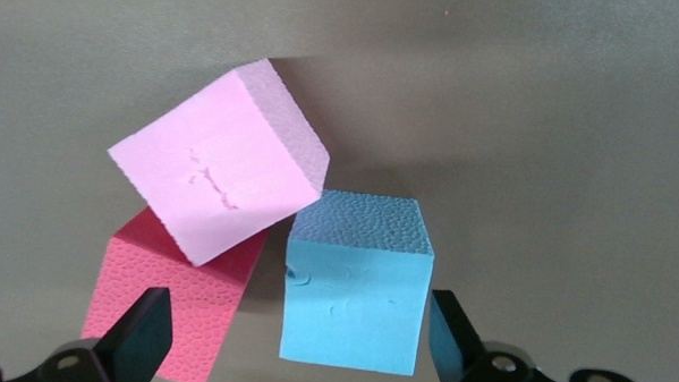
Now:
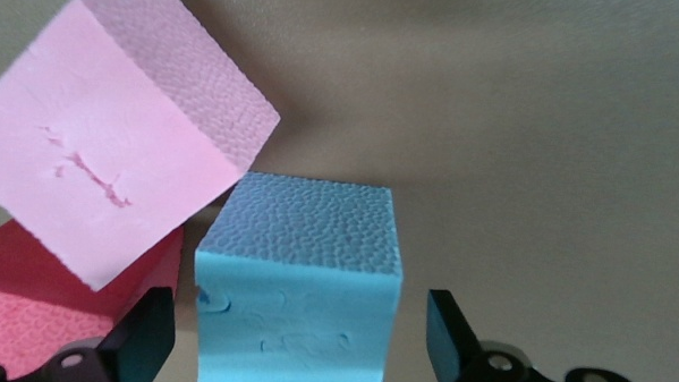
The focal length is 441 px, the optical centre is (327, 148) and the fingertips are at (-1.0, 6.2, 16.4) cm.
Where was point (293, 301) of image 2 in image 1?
[355, 275]
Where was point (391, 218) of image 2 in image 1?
[421, 219]
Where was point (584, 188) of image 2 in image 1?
[571, 197]
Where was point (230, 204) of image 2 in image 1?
[301, 211]
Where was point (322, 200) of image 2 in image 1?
[367, 207]
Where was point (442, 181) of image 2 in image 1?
[457, 193]
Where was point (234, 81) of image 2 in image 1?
[304, 127]
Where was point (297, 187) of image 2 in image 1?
[347, 198]
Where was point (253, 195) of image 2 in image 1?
[316, 203]
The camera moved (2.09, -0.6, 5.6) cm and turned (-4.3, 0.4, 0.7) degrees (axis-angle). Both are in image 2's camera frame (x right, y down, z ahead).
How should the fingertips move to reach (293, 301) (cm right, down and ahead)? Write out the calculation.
Same point in image 1: (355, 275)
Lens distortion: small
Without the rotation = (355, 275) rotated by (4.3, -0.4, -0.7) degrees = (353, 239)
Shift in y = 239 − 301 = -62 px
Pixels from centre = 239 − 148 = 91 px
Depth = (focal length × move down − pixels from centre × move ahead) ÷ shift = (441 × (-0.6) − 91 × 5.6) ÷ (-62) = (-264.6 − 509.6) ÷ (-62) = -774.2 ÷ (-62) = 12.5 cm
Right of the camera = (x − centre x) × depth ÷ focal length = (293 − 327) × 12.5 ÷ 441 = -1.0 cm
Down from the camera = (y − centre y) × depth ÷ focal length = (301 − 148) × 12.5 ÷ 441 = 4.3 cm
Offset = (right, down, depth) − fingertips = (-1.0, 4.3, 12.5) − (-1.0, 6.2, 16.4) = (0.0, -1.9, -3.9) cm
Is that point where the fingertips would close? no
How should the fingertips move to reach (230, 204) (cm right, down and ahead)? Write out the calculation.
Same point in image 1: (301, 211)
Lens distortion: small
Without the rotation = (301, 211) rotated by (4.3, -0.4, -0.7) degrees = (299, 178)
Shift in x = 299 − 230 = 69 px
Pixels from centre = 299 − 327 = -28 px
Depth = (focal length × move right − pixels from centre × move ahead) ÷ shift = (441 × 2.09 − (-28) × 5.6) ÷ 69 = (921.69 − (-156.8)) ÷ 69 = 1078.49 ÷ 69 = 15.6 cm
Right of the camera = (x − centre x) × depth ÷ focal length = (230 − 327) × 15.6 ÷ 441 = -3.4 cm
Down from the camera = (y − centre y) × depth ÷ focal length = (204 − 148) × 15.6 ÷ 441 = 2.0 cm
Offset = (right, down, depth) − fingertips = (-3.4, 2.0, 15.6) − (-1.0, 6.2, 16.4) = (-2.4, -4.2, -0.8) cm
Is that point where the fingertips would close? no
